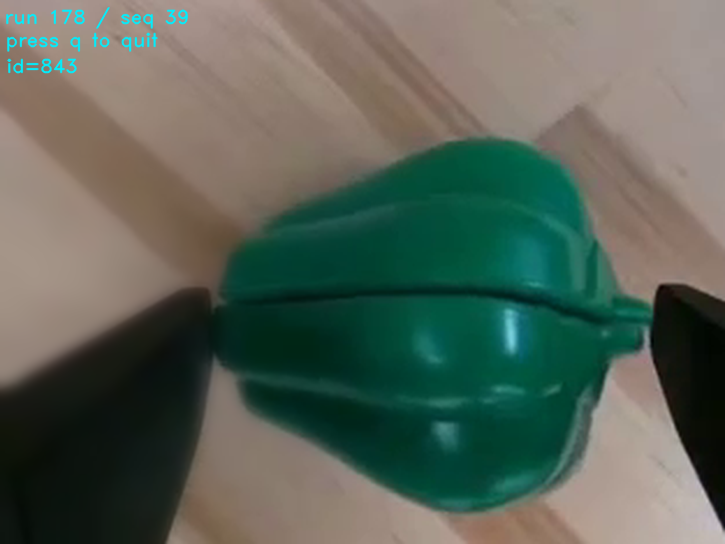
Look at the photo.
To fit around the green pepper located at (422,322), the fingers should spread 4.9 centimetres.
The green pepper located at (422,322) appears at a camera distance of 8.8 centimetres.
